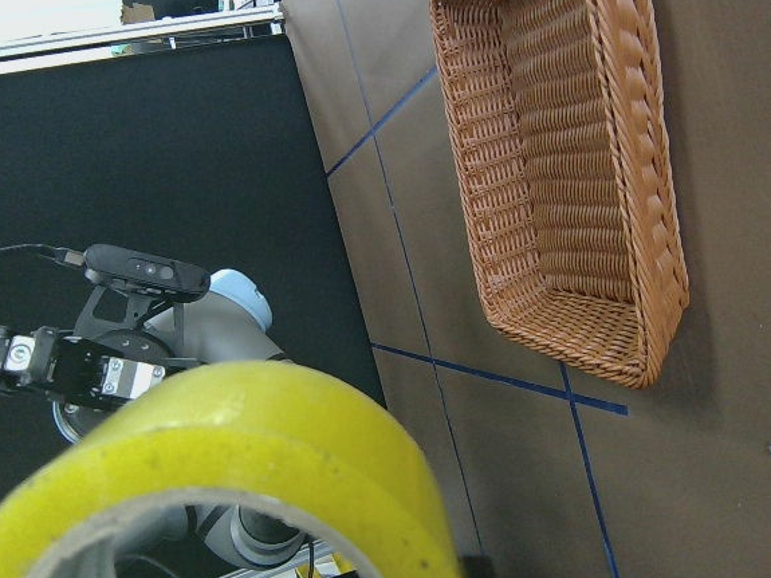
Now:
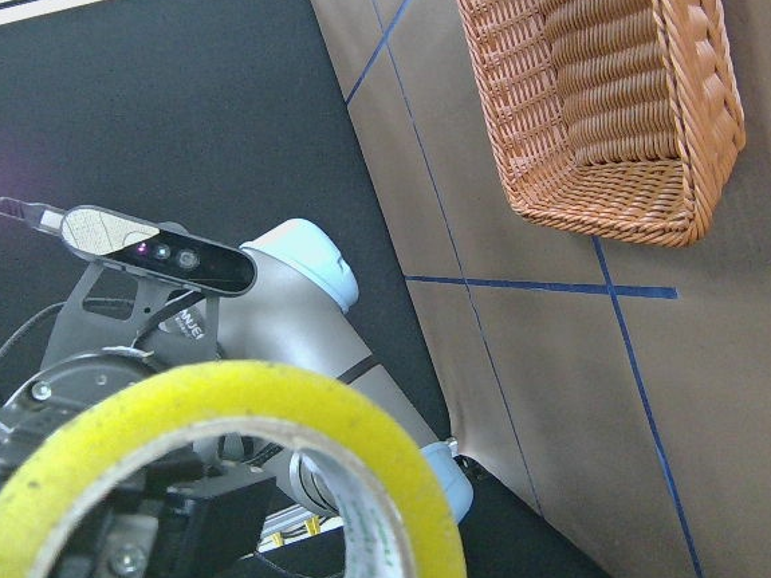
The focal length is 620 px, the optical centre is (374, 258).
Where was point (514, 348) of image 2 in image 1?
[475, 430]
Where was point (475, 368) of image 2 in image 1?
[435, 441]
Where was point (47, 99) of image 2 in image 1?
[36, 151]
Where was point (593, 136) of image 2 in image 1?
[562, 267]
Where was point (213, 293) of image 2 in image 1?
moved
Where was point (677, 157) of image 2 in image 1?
[633, 305]
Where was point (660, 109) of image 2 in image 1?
[620, 261]
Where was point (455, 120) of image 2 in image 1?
[435, 218]
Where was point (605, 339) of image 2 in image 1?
[562, 438]
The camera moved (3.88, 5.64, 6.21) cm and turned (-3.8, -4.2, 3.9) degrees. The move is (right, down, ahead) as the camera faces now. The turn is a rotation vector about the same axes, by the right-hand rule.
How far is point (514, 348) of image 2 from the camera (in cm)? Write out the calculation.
In image 1: (475, 430)
Lens distortion: small
With the camera's turn undone = (475, 430) rotated by (3.8, 4.2, -3.9) degrees = (530, 380)
Parallax in y = 380 − 348 = 32 px
Pixels from centre = 380 − 258 = 122 px
Depth = (focal length × move down − pixels from centre × move ahead) ÷ parallax = (620 × 5.64 − 122 × 6.21) ÷ 32 = (3496.8 − 757.62) ÷ 32 = 2739.18 ÷ 32 = 85.6 cm
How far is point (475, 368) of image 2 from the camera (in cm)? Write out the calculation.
In image 1: (435, 441)
Lens distortion: small
With the camera's turn undone = (435, 441) rotated by (3.8, 4.2, -3.9) degrees = (491, 393)
Parallax in y = 393 − 368 = 25 px
Pixels from centre = 393 − 258 = 135 px
Depth = (focal length × move down − pixels from centre × move ahead) ÷ parallax = (620 × 5.64 − 135 × 6.21) ÷ 25 = (3496.8 − 838.35) ÷ 25 = 2658.45 ÷ 25 = 106.3 cm
